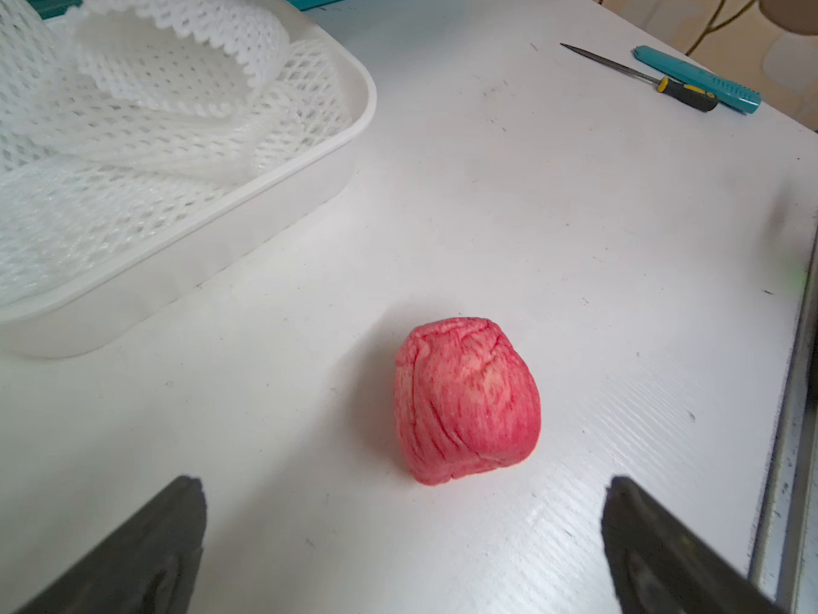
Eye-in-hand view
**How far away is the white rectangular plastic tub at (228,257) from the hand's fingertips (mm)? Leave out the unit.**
185

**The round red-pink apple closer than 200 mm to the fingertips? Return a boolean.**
True

